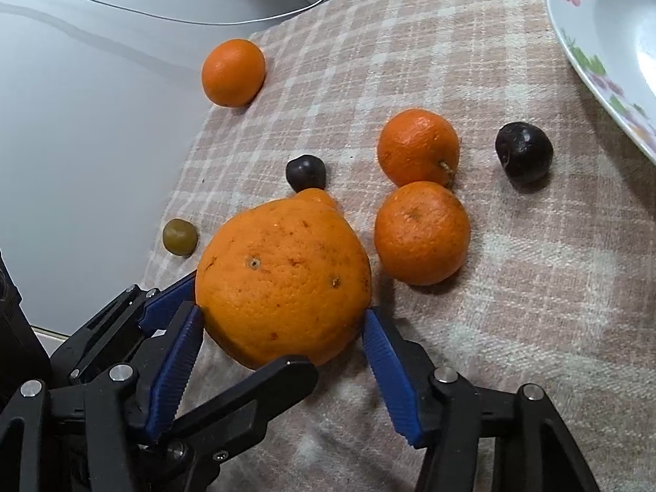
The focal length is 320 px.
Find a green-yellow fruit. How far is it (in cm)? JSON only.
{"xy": [179, 237], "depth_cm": 27.4}
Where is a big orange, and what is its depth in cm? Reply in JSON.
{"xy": [285, 282], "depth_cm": 10.5}
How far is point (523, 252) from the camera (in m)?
0.096
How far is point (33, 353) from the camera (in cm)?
11.3
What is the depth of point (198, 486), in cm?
6.6
